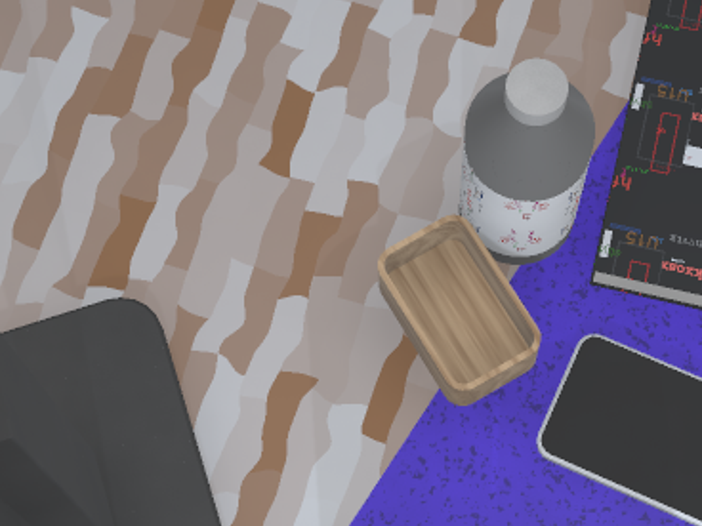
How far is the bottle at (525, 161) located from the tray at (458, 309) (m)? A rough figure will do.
around 0.14m
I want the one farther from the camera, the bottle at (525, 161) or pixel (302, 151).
pixel (302, 151)
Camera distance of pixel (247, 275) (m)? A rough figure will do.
around 1.00m
